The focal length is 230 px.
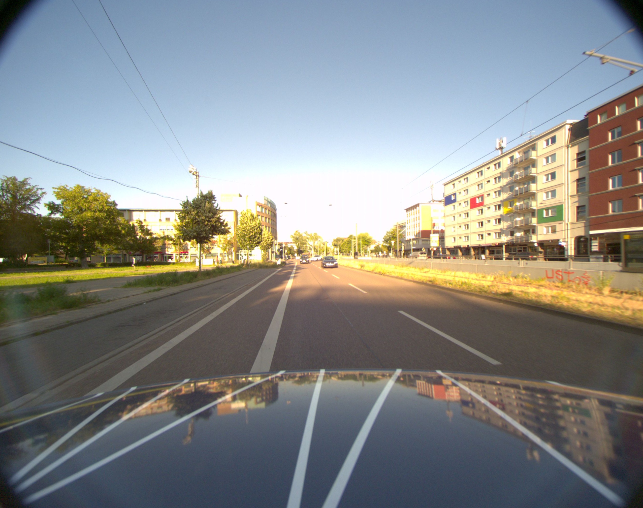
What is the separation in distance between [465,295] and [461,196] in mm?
59064

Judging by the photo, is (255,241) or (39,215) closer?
(255,241)

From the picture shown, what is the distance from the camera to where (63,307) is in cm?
625

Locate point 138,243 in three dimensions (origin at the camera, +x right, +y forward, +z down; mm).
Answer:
(-43382, 53207, -3049)

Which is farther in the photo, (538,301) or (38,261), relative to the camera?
(38,261)

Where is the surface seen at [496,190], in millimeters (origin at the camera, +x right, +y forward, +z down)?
(35314, 45994, -13456)

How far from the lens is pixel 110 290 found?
35.7 feet

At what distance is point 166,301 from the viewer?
8.67 metres

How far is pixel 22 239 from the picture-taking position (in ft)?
109

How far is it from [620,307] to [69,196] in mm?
61027

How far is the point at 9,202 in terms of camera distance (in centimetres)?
3381

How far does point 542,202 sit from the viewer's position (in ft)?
122

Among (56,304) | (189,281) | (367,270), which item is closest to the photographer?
(56,304)

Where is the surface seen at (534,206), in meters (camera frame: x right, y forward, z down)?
(36.11, 38.40, -8.40)

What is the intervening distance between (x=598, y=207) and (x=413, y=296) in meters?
40.7

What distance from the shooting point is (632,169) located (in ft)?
88.5

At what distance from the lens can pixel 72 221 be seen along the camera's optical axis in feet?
119

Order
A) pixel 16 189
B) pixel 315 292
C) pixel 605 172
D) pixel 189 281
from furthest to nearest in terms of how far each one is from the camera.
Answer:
pixel 16 189
pixel 605 172
pixel 189 281
pixel 315 292

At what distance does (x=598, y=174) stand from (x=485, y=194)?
61.6 ft

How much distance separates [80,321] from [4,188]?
163ft

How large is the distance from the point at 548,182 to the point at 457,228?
2202cm

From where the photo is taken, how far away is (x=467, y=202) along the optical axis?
5441 centimetres

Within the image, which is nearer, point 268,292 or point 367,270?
point 268,292
